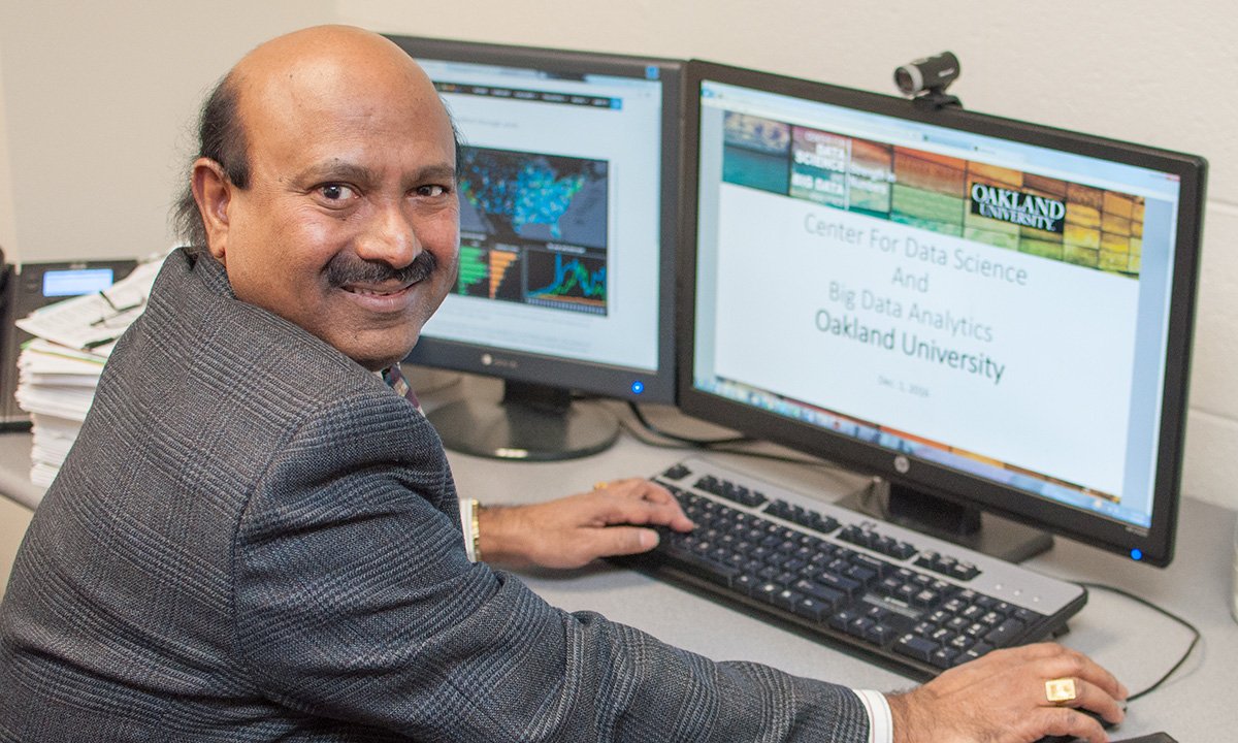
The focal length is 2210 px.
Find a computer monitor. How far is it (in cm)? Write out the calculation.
Location: (943, 308)
Edge pixels: (687, 166), (1181, 433)
Span in pixels = √((1181 − 687)² + (433 − 166)²) = 562 px
Actual span ≈ 44.9 cm
Depth = focal length × actual span ÷ span in pixels = 2210 × 44.9 ÷ 562 = 176.6 cm
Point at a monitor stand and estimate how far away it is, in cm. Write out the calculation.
Location: (949, 520)
Edge pixels: (848, 495), (1048, 547)
Span in pixels = √((1048 − 848)² + (547 − 495)²) = 207 px
Actual span ≈ 17.4 cm
Depth = focal length × actual span ÷ span in pixels = 2210 × 17.4 ÷ 207 = 185.8 cm
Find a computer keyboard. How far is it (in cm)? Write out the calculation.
Location: (852, 572)
Edge pixels: (662, 531), (1064, 627)
Span in pixels = √((1064 − 662)² + (627 − 531)²) = 413 px
Actual span ≈ 32.2 cm
Depth = focal length × actual span ÷ span in pixels = 2210 × 32.2 ÷ 413 = 172.3 cm
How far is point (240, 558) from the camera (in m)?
1.372
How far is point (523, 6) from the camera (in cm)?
229.8
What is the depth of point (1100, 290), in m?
1.677
